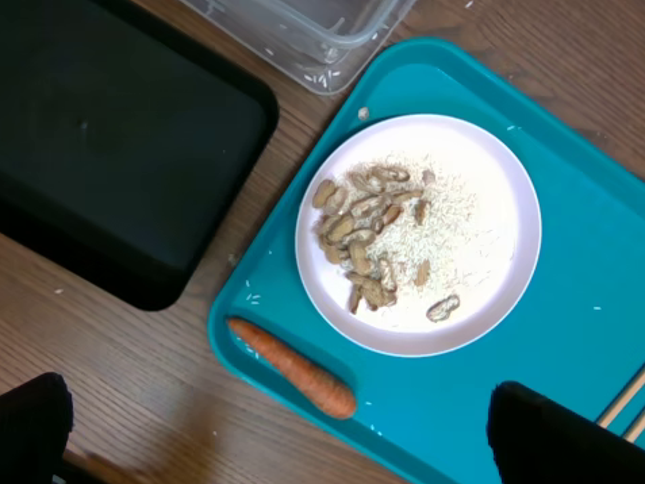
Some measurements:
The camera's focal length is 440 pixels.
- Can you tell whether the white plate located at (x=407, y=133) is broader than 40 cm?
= No
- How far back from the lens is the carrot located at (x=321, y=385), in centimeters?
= 35.0
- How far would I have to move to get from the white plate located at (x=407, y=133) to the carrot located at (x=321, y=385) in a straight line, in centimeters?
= 20.8
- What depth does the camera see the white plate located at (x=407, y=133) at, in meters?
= 0.332
